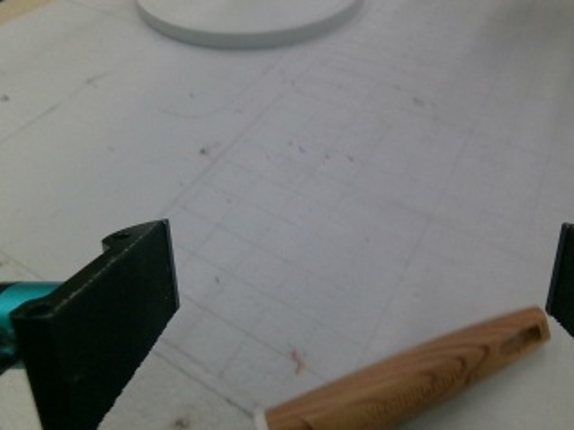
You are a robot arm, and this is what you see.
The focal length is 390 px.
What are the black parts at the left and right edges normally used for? Gripping and holding objects
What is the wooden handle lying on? A marked white surface
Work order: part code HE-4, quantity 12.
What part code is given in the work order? The part code is HE-4.
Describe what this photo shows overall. A pale, scuffed surface with faint lines fills most of the view, with a brown wooden handle at the bottom right. Part of a round white object shows at the top, and dark gripper jaws stick in from both sides, with a bit of shiny teal at the left.
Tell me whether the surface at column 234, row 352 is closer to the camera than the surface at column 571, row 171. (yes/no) yes
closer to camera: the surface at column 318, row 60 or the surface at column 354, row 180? surface at column 354, row 180
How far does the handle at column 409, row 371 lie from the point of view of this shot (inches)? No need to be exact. 6
